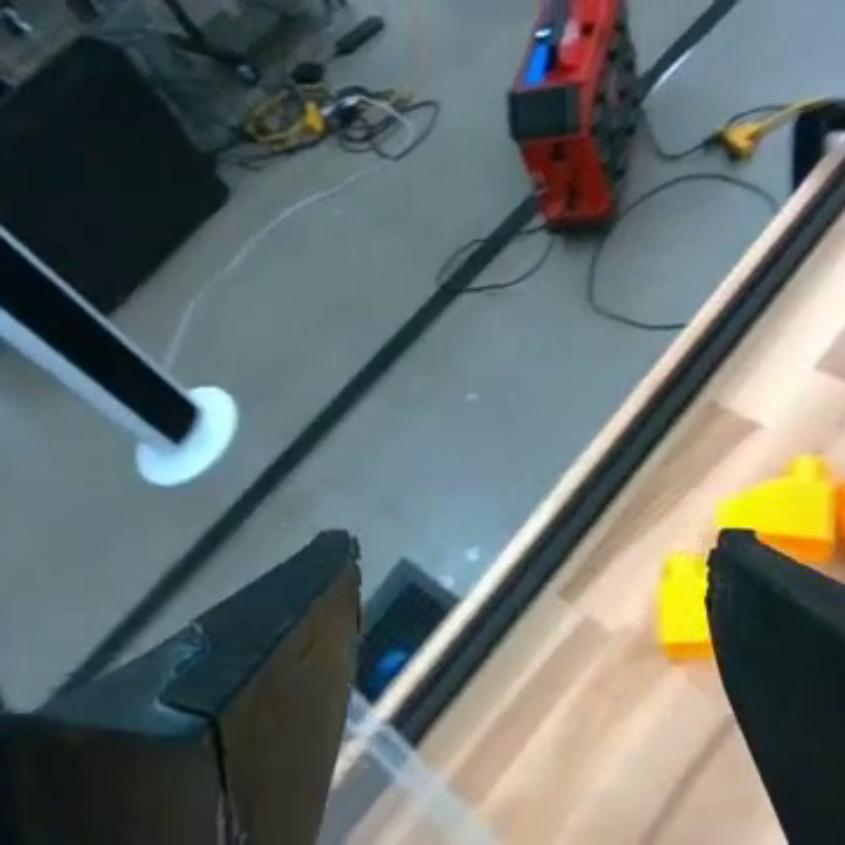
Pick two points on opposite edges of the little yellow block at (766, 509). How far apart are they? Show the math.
Real span ≈ 6.4 cm
Opposite edges: (717, 509), (834, 509)
Apparent span = 834 − 717 = 117 px
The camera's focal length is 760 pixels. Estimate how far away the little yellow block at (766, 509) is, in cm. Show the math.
Depth = focal length × real span / apparent span = 760 × 6.4 / 117 = 41.6 cm
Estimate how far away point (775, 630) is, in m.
0.08
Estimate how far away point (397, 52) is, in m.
2.64
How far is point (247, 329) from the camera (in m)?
2.15
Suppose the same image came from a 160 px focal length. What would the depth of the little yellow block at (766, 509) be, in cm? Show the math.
Depth = focal length × real span / apparent span = 160 × 6.4 / 117 = 8.8 cm
